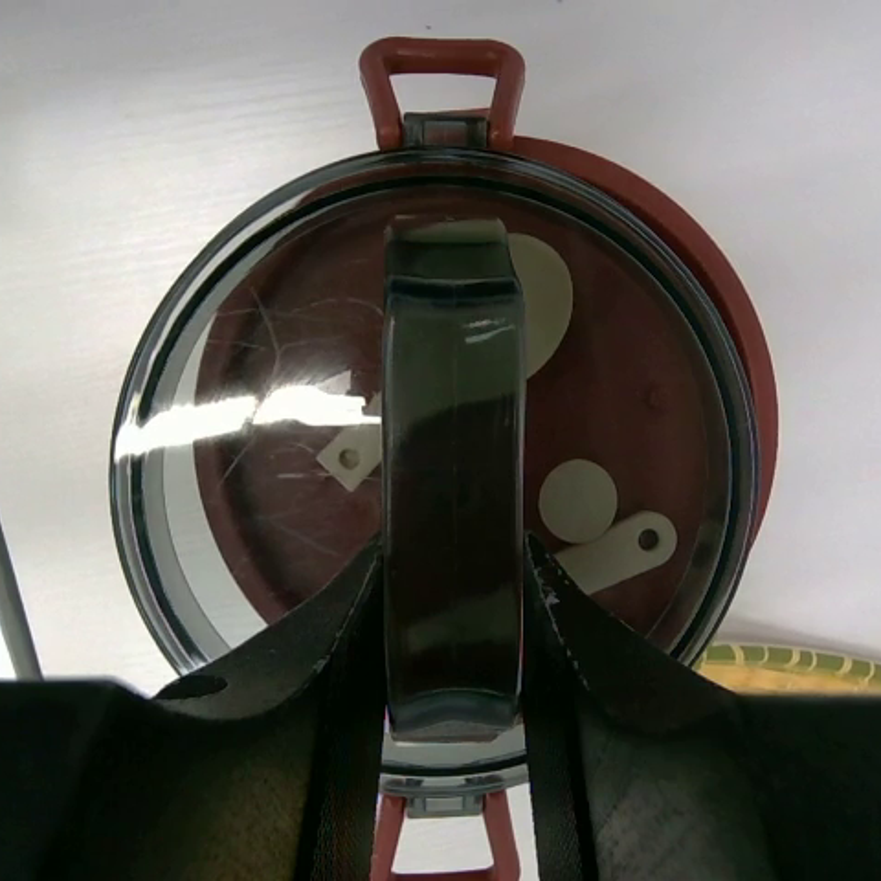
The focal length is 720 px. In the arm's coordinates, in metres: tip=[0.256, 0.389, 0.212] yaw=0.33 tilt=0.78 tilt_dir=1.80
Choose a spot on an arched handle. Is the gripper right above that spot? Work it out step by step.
Arched handle: at (391, 55)
Where the gripper would land: (453, 544)
Gap right in the picture ≈ -0.012 m
Gap up in the picture ≈ 0.106 m
Picture right, in the arm's axes = (cos(yaw), sin(yaw)) = (cos(0.33), sin(0.33)) = (0.946, 0.324)
Picture up, in the arm's axes = (-sin(yaw), cos(yaw)) = (-0.324, 0.946)
Move = gap right × picture right + gap up × picture up = -0.012 × (0.946, 0.324) + 0.106 × (-0.324, 0.946) = (-0.046, 0.096) m
Goal = tip + move = (0.256, 0.389) + (-0.046, 0.096) = (0.210, 0.485) m
Distance to move = √((-0.046)² + 0.096²) = 0.106 m
Lined up (within 0.02 m)? 0.106 ≥ 0.02, so no
